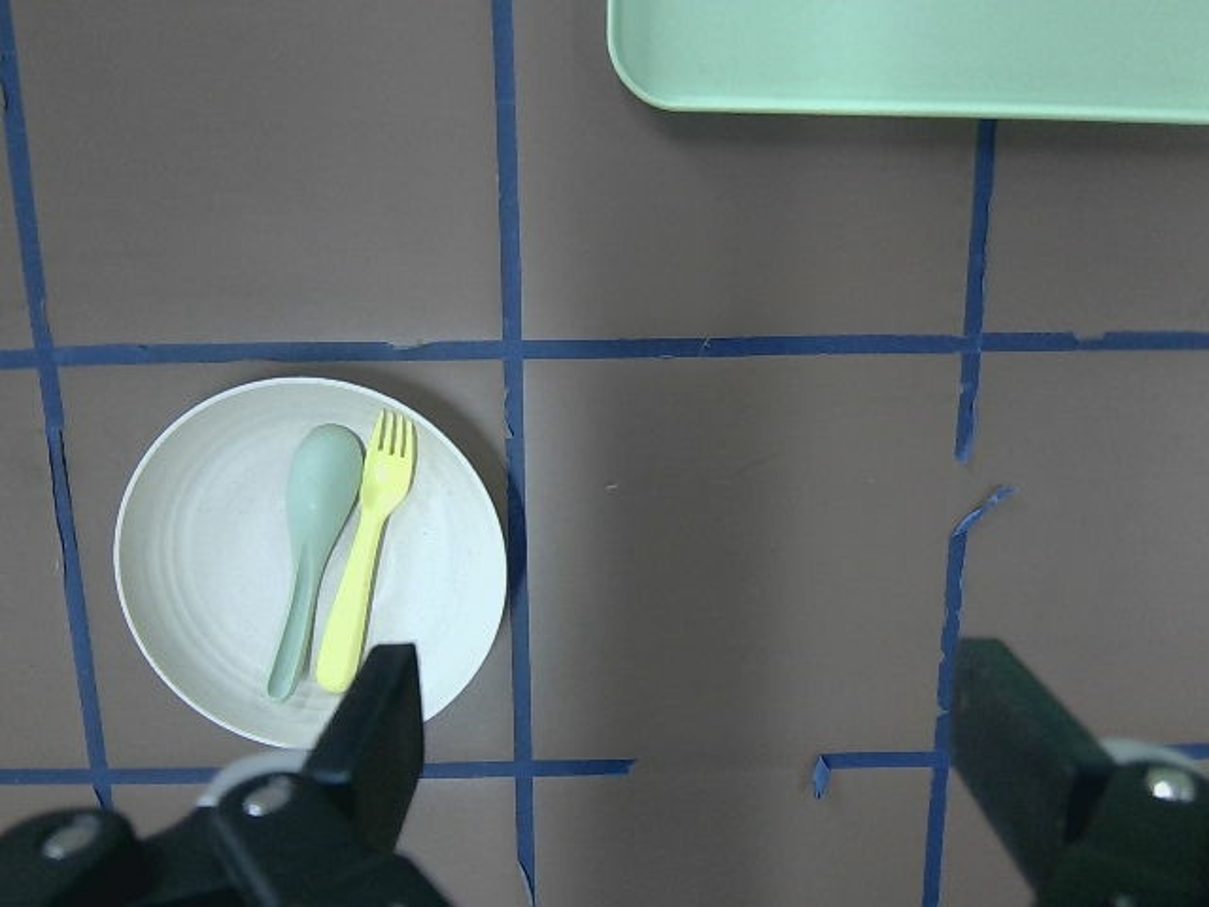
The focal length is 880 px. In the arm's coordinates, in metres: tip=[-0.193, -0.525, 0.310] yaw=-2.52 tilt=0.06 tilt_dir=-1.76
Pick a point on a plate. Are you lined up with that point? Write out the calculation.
Plate: pixel (203, 565)
Spot straight below the gripper: (631, 426)
Gap right in the image ≈ -0.229 m
Gap up in the image ≈ -0.071 m
Image right, in the arm's axes = (cos(yaw), sin(yaw)) = (cos(-2.52), sin(-2.52)) = (-0.813, -0.582)
Image up, in the arm's axes = (-sin(yaw), cos(yaw)) = (0.582, -0.813)
Move = gap right × image right + gap up × image up = -0.229 × (-0.813, -0.582) + (-0.071) × (0.582, -0.813) = (0.145, 0.191) m
Target = tip + move = (-0.193, -0.525) + (0.145, 0.191) = (-0.048, -0.334) m
Length of the move = √(0.145² + 0.191²) = 0.240 m
Lined up (within 0.02 m)? 0.240 ≥ 0.02, so no
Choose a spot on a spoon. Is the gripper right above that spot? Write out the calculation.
Spoon: pixel (325, 471)
Spot straight below the gripper: (631, 426)
Gap right in the image ≈ -0.156 m
Gap up in the image ≈ -0.019 m
Image right, in the arm's axes = (cos(yaw), sin(yaw)) = (cos(-2.52), sin(-2.52)) = (-0.813, -0.582)
Image up, in the arm's axes = (-sin(yaw), cos(yaw)) = (0.582, -0.813)
Move = gap right × image right + gap up × image up = -0.156 × (-0.813, -0.582) + (-0.019) × (0.582, -0.813) = (0.116, 0.106) m
Target = tip + move = (-0.193, -0.525) + (0.116, 0.106) = (-0.077, -0.419) m
Length of the move = √(0.116² + 0.106²) = 0.157 m
Lined up (within 0.02 m)? 0.157 ≥ 0.02, so no
